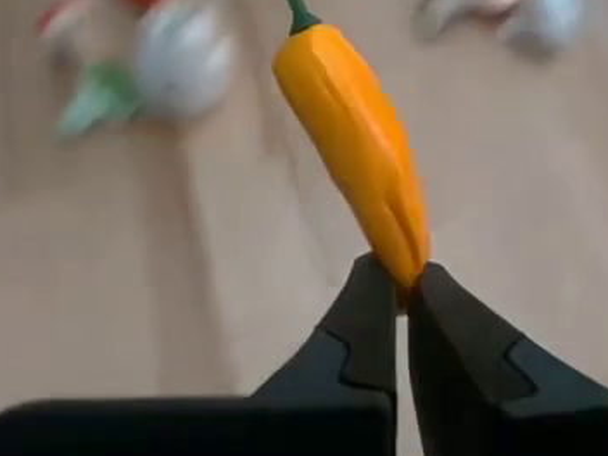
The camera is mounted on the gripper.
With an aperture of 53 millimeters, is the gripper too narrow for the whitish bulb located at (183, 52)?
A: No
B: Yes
A
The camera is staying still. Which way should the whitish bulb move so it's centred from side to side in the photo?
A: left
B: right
B
